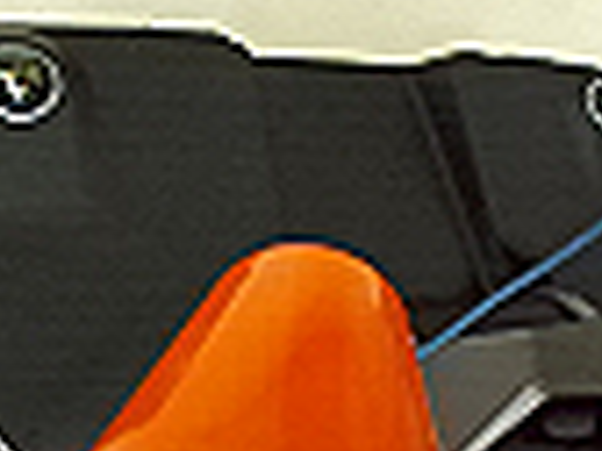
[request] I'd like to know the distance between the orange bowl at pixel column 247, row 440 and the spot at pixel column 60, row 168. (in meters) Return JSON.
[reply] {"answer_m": 0.387}
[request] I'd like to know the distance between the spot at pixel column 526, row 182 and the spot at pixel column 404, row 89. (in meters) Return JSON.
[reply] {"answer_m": 0.148}
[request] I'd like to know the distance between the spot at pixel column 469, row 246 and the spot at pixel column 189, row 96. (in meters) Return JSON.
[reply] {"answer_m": 0.271}
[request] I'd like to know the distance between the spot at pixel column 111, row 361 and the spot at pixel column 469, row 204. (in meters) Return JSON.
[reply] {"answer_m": 0.336}
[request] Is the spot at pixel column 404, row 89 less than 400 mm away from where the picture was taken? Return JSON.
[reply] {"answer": false}
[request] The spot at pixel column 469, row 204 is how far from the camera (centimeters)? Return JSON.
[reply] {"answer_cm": 57.8}
